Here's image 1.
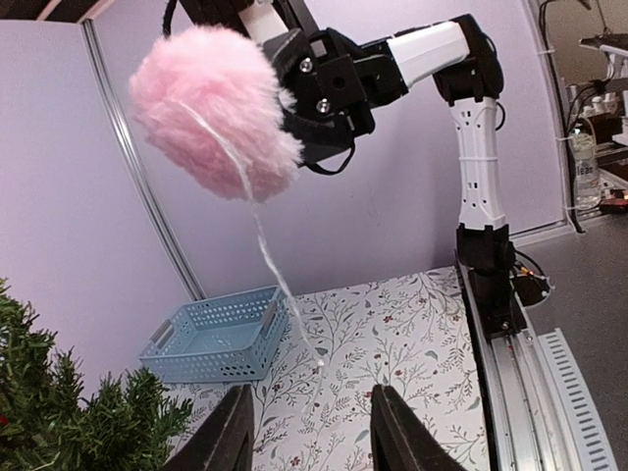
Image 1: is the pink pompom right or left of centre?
Left
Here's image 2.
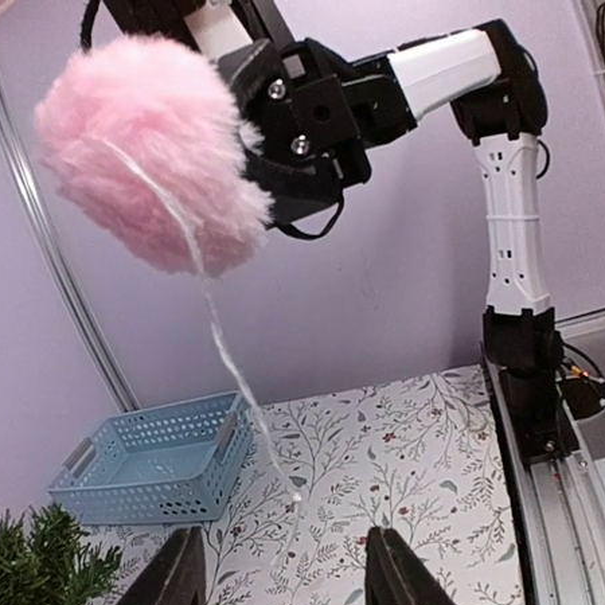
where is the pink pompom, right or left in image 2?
Left
